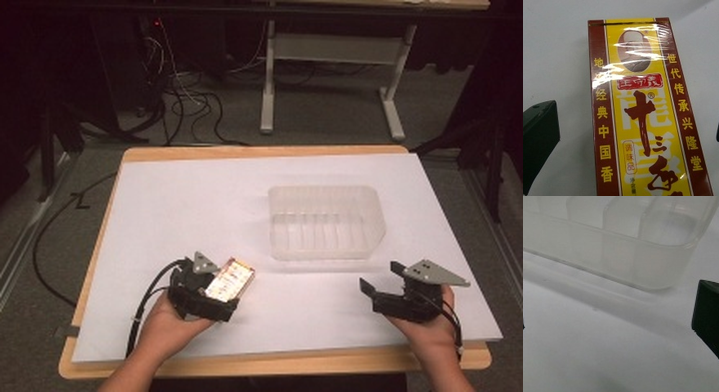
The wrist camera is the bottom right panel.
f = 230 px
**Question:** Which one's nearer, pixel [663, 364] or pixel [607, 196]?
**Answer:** pixel [663, 364]

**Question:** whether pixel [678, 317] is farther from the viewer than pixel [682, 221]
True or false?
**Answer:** false

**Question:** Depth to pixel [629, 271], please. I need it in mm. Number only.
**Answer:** 172

